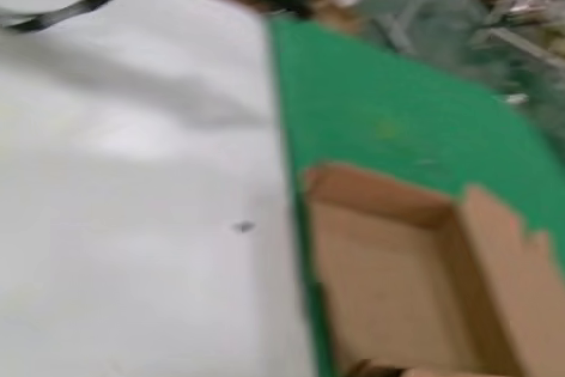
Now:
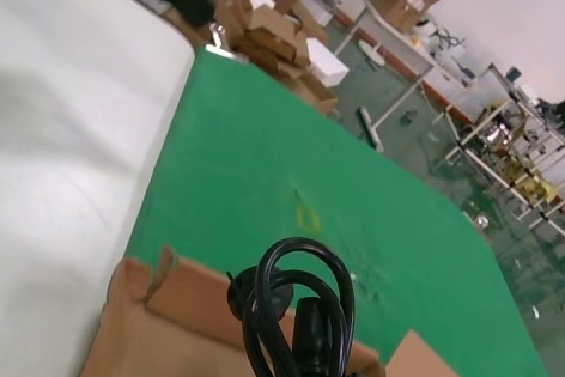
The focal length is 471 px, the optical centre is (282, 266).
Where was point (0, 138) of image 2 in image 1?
[199, 119]
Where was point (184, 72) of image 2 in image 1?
[263, 39]
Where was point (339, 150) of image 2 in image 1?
[388, 69]
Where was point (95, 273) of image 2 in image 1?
[280, 184]
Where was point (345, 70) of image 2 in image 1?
out of view
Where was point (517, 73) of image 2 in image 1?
out of view
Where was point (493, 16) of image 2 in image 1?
out of view
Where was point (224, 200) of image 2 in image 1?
[328, 127]
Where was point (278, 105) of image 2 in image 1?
[335, 47]
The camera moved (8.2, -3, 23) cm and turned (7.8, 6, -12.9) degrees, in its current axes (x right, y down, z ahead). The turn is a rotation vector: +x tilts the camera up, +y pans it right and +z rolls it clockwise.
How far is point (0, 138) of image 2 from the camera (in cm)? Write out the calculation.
In image 1: (199, 119)
Lens distortion: small
Corrected for the turn = (199, 119) rotated by (-7.8, -6, 12.9) degrees = (179, 164)
Disparity in x = 179 - 0 = 179 px
Pixels from centre = 179 - 282 = -103 px
Depth = (focal length * move right - pixels from centre * move ahead) / disparity = (471 * 8.2 - (-103) * 23) / 179 = (3862.2 - (-2369)) / 179 = 6231.2 / 179 = 34.8 cm
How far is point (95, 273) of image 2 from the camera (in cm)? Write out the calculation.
In image 1: (280, 184)
Lens distortion: small
Corrected for the turn = (280, 184) rotated by (-7.8, -6, 12.9) degrees = (242, 244)
Disparity in x = 242 - 95 = 147 px
Pixels from centre = 242 - 282 = -40 px
Depth = (focal length * move right - pixels from centre * move ahead) / disparity = (471 * 8.2 - (-40) * 23) / 147 = (3862.2 - (-920)) / 147 = 4782.2 / 147 = 32.5 cm
